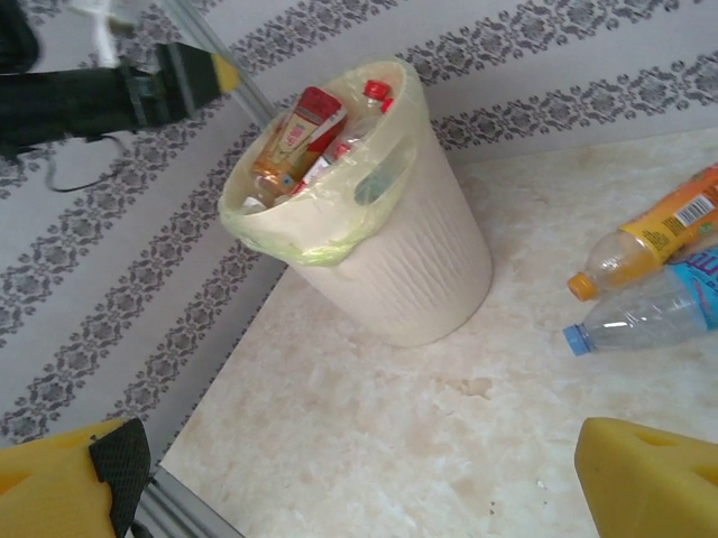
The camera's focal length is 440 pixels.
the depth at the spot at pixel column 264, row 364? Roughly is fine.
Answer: 78 cm.
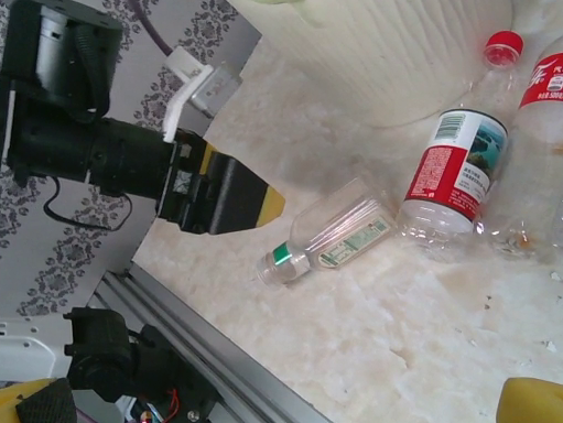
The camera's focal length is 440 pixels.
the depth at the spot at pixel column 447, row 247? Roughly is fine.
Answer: 39 cm.
